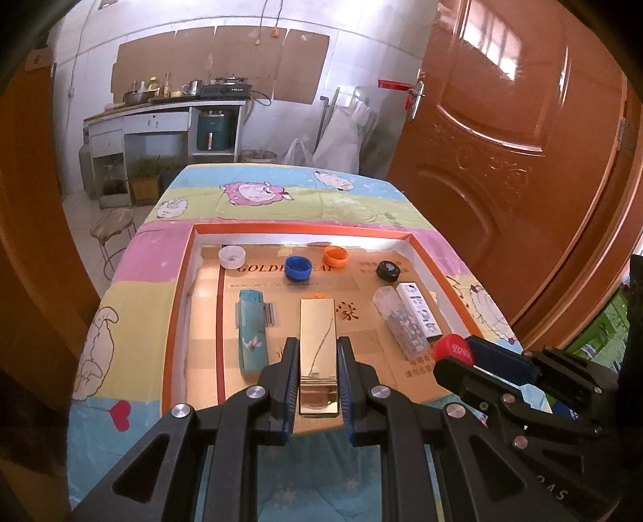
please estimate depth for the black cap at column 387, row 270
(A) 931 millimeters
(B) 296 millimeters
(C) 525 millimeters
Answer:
B
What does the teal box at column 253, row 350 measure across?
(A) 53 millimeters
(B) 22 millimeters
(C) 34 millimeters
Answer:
B
